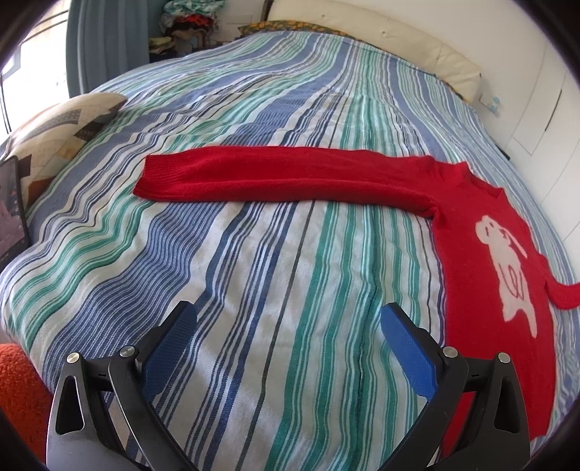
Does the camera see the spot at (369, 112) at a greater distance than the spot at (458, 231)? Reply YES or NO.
YES
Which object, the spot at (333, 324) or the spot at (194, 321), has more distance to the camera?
the spot at (333, 324)
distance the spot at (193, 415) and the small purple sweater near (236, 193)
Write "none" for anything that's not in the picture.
none
